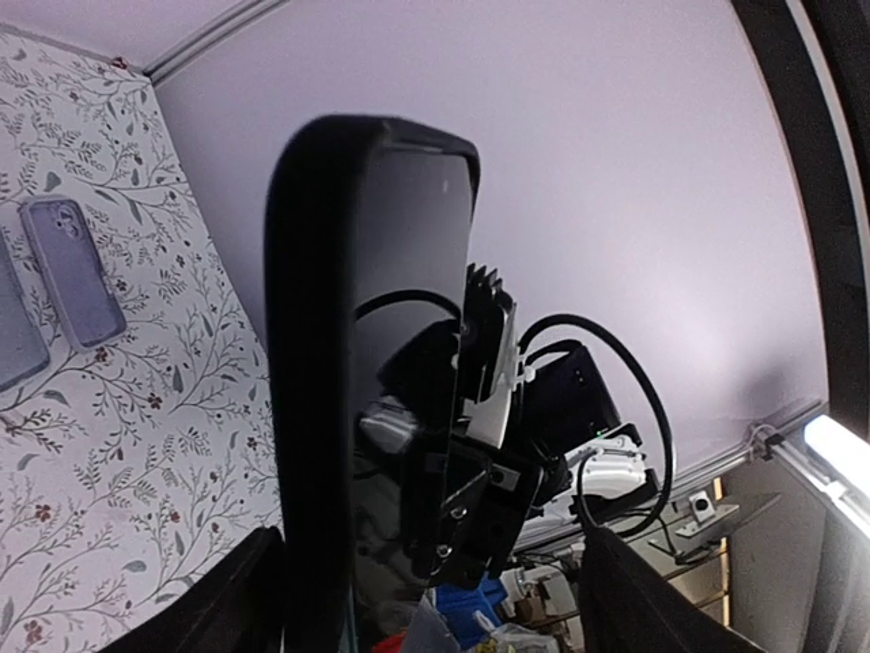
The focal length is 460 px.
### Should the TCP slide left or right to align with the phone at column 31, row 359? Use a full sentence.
To reach the phone at column 31, row 359, the hand has to go left.

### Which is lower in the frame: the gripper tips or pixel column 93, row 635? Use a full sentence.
Pixel column 93, row 635 is lower in the frame.

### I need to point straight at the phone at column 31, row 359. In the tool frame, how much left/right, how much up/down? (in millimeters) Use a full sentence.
The alignment correction needed for the phone at column 31, row 359 in the gripper's frame is 312 mm to the left and 56 mm down.

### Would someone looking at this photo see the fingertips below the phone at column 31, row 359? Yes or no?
Yes.

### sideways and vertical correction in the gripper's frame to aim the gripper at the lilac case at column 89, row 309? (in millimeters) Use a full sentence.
The alignment correction needed for the lilac case at column 89, row 309 in the end effector's frame is 314 mm to the left and 53 mm down.

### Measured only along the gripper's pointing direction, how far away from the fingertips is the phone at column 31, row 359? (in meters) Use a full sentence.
To be level with the phone at column 31, row 359, the gripper must still advance 0.165 m.

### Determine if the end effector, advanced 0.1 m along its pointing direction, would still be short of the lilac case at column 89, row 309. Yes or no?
yes

